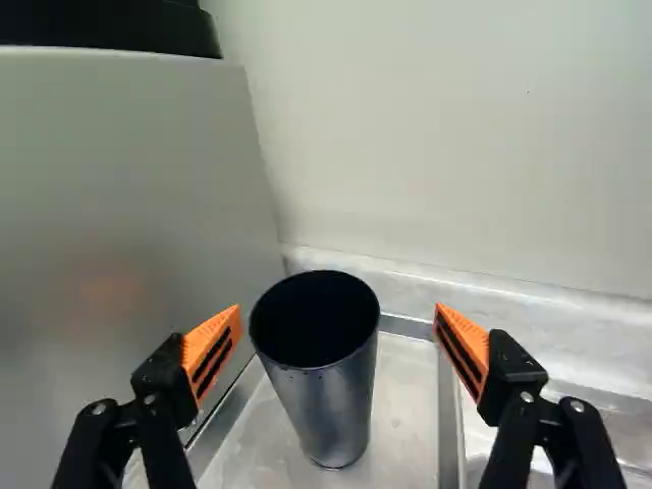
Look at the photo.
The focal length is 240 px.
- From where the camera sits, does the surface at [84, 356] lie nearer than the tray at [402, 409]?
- yep
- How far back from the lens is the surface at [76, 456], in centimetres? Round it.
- 8 cm
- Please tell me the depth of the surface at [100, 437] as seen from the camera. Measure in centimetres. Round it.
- 9 cm
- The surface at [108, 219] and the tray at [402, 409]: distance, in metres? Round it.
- 0.30 m
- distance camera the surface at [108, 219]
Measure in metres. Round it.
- 0.14 m
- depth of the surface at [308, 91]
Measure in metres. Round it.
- 0.27 m
